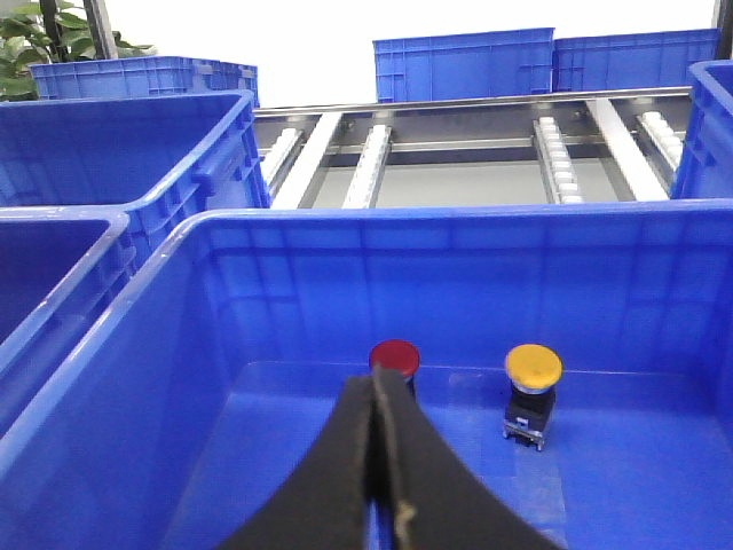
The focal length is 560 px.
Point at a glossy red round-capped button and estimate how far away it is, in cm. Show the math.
Location: (393, 354)
Edges: (372, 349), (418, 363)
Apparent span = sqrt((418 - 372)^2 + (363 - 349)^2) = 48 px
True span ≈ 3.7 cm
Depth = focal length * true span / apparent span = 560 * 3.7 / 48 = 43.2 cm
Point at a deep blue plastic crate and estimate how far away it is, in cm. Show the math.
Location: (507, 62)
Edges: (376, 73), (551, 60)
Apparent span = sqrt((551 - 376)^2 + (73 - 60)^2) = 175 px
True span ≈ 42.7 cm
Depth = focal length * true span / apparent span = 560 * 42.7 / 175 = 136.6 cm
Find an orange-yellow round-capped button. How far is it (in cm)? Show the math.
Location: (533, 366)
Edges: (505, 366), (561, 366)
Apparent span = 561 - 505 = 56 px
True span ≈ 3.8 cm
Depth = focal length * true span / apparent span = 560 * 3.8 / 56 = 38.0 cm
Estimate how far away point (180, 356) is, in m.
0.426
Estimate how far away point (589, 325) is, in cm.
46.0
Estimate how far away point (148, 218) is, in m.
0.498
